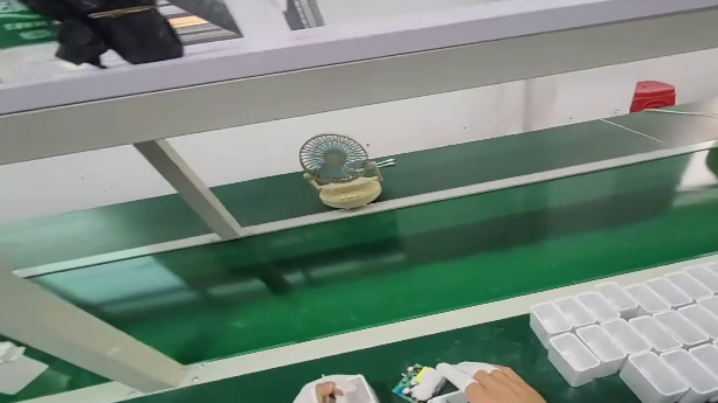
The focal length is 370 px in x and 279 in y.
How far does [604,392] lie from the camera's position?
338 millimetres

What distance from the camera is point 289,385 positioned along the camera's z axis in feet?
1.561

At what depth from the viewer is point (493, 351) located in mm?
428

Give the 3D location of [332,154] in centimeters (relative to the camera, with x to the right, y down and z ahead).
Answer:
(-5.0, -13.4, 89.3)

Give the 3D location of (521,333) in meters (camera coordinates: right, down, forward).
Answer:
(0.218, 0.238, 0.439)

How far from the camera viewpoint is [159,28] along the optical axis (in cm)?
35.1

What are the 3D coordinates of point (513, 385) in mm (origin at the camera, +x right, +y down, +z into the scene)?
(159, 256, 330)

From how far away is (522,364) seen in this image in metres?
0.397

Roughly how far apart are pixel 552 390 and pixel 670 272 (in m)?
0.272

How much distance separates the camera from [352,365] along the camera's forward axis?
47.8 cm

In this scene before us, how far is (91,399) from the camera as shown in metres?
0.532

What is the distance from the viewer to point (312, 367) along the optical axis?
1.647ft

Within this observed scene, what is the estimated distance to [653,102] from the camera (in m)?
2.008
